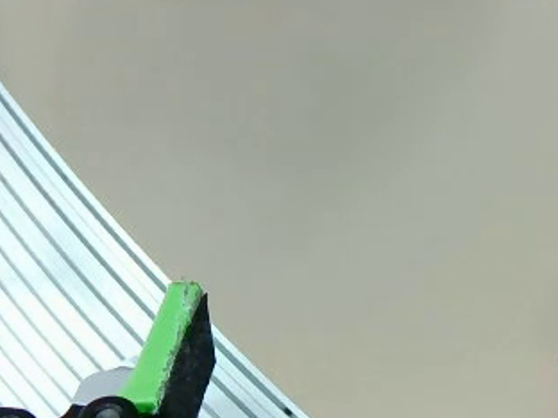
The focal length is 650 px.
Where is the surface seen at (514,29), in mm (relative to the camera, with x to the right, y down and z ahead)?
(154, -117, 397)

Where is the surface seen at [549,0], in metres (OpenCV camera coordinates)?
(0.178, -0.137, 0.390)

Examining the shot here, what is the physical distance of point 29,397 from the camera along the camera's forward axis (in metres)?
0.688

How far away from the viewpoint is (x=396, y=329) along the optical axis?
1.424 ft

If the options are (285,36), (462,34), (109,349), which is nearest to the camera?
(462,34)

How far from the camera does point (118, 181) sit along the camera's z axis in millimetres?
471

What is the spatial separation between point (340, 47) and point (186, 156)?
0.132 metres

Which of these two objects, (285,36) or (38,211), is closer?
(285,36)

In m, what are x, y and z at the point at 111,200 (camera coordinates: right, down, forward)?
(-0.124, -0.004, 0.474)

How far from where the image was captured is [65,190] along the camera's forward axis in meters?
0.648

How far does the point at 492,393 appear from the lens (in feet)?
1.388

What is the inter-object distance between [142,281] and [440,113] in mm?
355

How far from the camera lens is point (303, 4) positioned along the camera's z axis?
0.429 m

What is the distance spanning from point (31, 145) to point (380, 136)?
40.2 cm

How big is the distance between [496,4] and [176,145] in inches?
9.52

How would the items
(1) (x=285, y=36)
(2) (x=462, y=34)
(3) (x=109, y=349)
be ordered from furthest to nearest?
1. (3) (x=109, y=349)
2. (1) (x=285, y=36)
3. (2) (x=462, y=34)

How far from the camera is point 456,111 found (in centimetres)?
41.1

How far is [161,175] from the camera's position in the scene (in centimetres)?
46.3

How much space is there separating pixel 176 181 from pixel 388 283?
164 millimetres

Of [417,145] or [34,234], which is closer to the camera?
[417,145]

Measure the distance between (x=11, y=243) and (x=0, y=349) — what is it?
0.414 ft

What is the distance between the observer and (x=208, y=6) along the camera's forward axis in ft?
1.458

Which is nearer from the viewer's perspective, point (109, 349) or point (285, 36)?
point (285, 36)
